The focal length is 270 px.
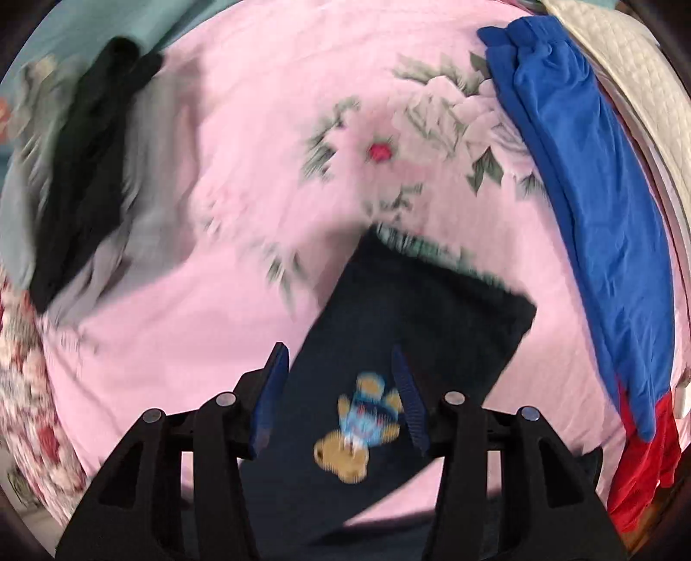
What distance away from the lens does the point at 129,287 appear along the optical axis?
0.17 meters

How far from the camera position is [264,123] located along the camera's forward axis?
173 mm

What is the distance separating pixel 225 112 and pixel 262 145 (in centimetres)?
5.2

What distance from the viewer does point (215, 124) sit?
0.17m

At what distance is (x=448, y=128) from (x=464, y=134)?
12 millimetres

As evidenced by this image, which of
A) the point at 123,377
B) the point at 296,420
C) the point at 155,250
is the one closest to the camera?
the point at 155,250

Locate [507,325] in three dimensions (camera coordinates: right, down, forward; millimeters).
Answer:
(110, 29, 152)

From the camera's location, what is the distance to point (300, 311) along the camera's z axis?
0.580 ft

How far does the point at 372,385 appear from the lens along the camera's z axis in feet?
0.54

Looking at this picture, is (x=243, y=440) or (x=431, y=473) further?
(x=431, y=473)

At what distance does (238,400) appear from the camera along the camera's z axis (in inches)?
2.83

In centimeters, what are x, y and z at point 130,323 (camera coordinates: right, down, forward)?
(-21.2, 4.1, 20.1)

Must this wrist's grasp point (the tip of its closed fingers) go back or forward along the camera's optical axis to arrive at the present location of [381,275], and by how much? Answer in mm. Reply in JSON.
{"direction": "forward", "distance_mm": 39}

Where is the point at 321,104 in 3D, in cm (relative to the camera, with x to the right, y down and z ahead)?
(-1.6, -13.4, 16.8)

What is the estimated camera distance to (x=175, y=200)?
0.16 meters

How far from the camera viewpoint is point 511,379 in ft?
0.51

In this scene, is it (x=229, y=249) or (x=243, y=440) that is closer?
(x=243, y=440)

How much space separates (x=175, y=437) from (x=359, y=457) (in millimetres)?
150

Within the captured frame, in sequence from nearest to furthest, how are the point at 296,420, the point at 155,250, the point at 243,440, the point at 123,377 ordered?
the point at 243,440, the point at 155,250, the point at 296,420, the point at 123,377

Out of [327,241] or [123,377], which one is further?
[123,377]

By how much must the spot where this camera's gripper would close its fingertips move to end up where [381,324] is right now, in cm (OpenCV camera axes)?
(2.3, -1.0, 3.5)

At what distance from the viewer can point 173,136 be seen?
0.15 m

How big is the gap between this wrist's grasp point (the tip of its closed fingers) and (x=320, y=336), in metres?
0.05

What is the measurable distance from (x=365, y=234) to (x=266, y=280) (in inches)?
2.92

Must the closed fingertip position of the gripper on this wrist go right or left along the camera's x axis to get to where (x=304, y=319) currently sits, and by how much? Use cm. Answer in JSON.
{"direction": "left", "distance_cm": 2.7}

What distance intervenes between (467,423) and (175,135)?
0.801ft

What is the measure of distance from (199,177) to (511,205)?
237 mm
